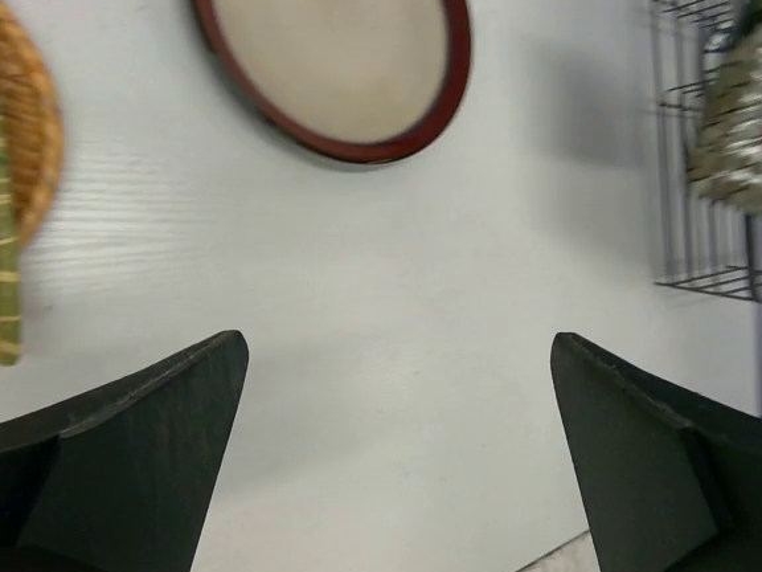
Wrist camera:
* **lateral move to align with the yellow woven-look plate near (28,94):** left 7 inches
* **depth to the yellow woven-look plate:** 9 inches
